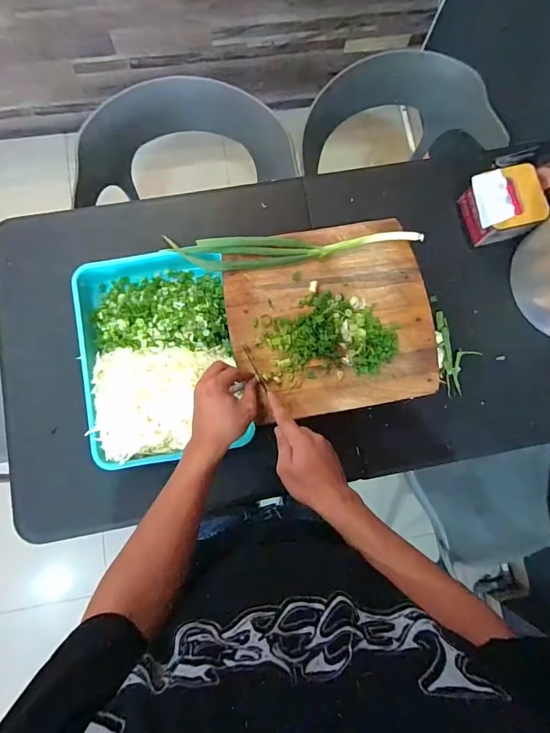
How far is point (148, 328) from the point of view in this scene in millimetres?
693

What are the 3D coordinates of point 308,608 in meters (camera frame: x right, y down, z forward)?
(0.027, 0.199, 0.334)

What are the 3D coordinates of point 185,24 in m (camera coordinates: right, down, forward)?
(-0.282, -1.077, 1.285)

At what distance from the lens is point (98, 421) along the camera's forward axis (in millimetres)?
672

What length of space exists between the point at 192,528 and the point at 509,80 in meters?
1.446

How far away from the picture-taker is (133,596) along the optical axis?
15.47 inches

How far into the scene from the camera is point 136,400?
66.8 cm

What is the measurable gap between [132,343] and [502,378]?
2.217ft

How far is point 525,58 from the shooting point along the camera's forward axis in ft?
3.590

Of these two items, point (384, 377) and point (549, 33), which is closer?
point (384, 377)

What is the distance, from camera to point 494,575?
4.524 ft

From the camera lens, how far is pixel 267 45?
1.410 m

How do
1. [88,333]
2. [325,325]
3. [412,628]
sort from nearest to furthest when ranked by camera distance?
[412,628]
[325,325]
[88,333]

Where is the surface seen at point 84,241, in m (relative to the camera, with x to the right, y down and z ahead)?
(-0.364, -0.239, 0.778)

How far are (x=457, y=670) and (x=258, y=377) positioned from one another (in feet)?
1.301

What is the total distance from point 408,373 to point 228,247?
33.2 cm

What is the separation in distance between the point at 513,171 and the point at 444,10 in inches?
36.75

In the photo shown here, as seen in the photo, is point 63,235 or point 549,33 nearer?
point 63,235

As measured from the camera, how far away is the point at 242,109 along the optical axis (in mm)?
885

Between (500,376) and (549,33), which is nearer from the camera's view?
(500,376)

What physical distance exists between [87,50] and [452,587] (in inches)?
67.62

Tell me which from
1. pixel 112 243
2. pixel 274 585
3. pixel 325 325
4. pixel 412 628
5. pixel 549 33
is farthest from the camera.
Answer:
pixel 549 33

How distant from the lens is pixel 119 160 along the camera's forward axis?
35.67 inches
